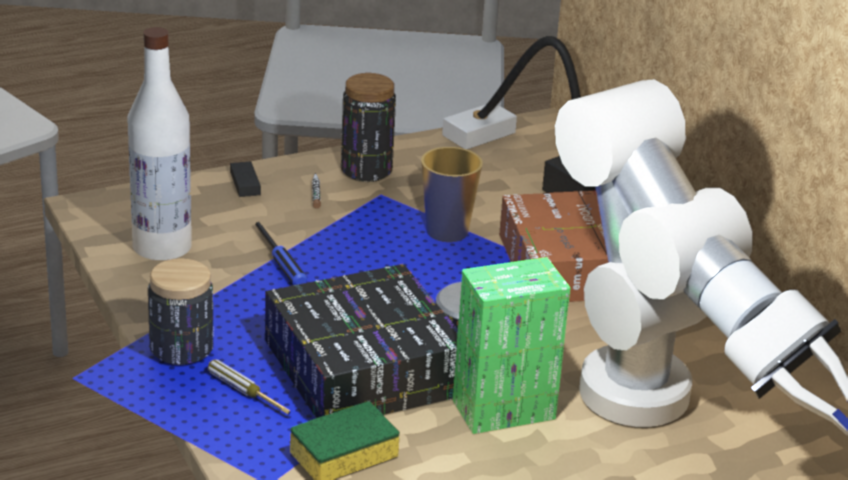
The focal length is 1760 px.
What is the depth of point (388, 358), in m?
1.966
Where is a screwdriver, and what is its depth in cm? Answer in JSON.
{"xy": [241, 383], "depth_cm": 201.0}
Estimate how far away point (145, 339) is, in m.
2.099
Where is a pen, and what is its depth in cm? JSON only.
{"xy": [316, 192], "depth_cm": 240.3}
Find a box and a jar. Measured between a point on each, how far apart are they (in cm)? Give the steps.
Box: pixel (510, 344), depth ≈ 192.5 cm
Jar: pixel (180, 311), depth ≈ 201.3 cm
Difference in the image plane ≈ 37.4 cm
Depth difference = 201.3 - 192.5 = 8.8 cm
Distance = √(difference in the image plane² + depth difference²) = √(37.4² + 8.8²) = 38.4 cm
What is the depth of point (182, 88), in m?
4.182
